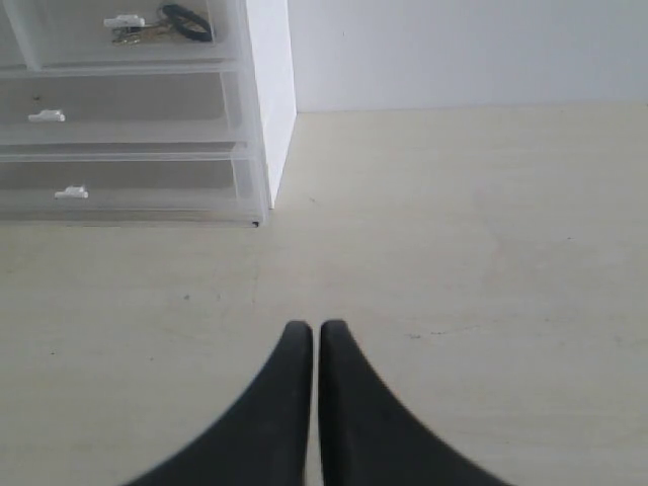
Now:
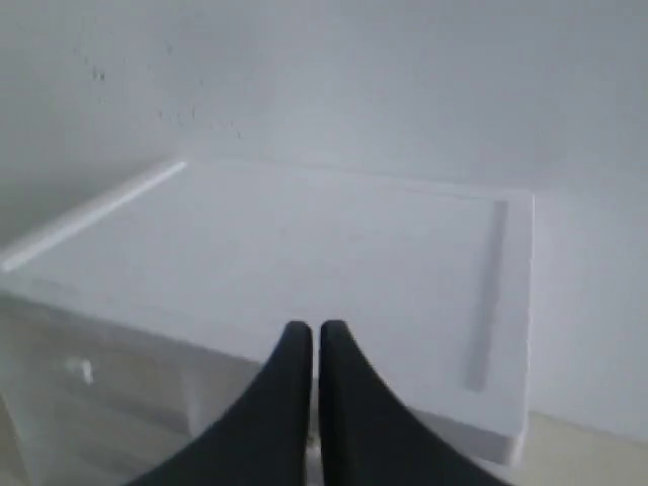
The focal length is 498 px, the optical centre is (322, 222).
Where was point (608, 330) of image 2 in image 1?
[351, 22]
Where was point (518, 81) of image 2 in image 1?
out of view
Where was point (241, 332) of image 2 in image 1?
out of view
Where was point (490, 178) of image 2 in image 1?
out of view
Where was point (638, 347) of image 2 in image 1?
[373, 32]
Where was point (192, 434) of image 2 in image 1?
[17, 67]
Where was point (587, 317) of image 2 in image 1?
[336, 14]
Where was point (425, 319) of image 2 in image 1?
out of view
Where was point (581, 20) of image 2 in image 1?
out of view
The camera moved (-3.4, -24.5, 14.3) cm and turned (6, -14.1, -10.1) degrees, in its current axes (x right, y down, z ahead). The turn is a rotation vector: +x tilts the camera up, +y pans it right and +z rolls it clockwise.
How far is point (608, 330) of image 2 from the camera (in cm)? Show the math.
In image 1: (351, 22)
Lens distortion: small
With the camera's turn undone = (351, 22) rotated by (-6, 14.1, 10.1) degrees = (506, 91)
Parallax in y = 91 - 330 = -239 px
Pixels from centre = 91 - 222 = -131 px
Depth = (focal length * move down - pixels from centre * move ahead) / parallax = (498 * (-24.5) - (-131) * 14.3) / (-239) = (-12201 - (-1873.3)) / (-239) = -10327.7 / (-239) = 43.2 cm
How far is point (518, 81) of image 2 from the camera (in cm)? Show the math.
In image 1: out of view, so can't triangulate
Estimated depth ~ 36.8 cm
